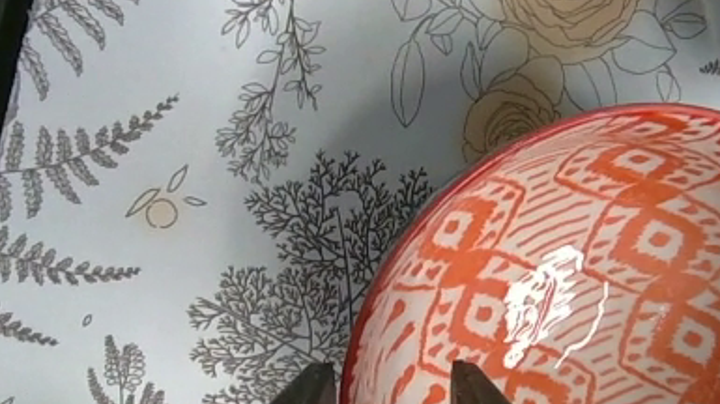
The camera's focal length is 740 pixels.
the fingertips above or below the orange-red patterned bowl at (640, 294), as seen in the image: below
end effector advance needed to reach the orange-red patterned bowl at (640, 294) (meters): 0.040
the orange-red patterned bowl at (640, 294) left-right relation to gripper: right
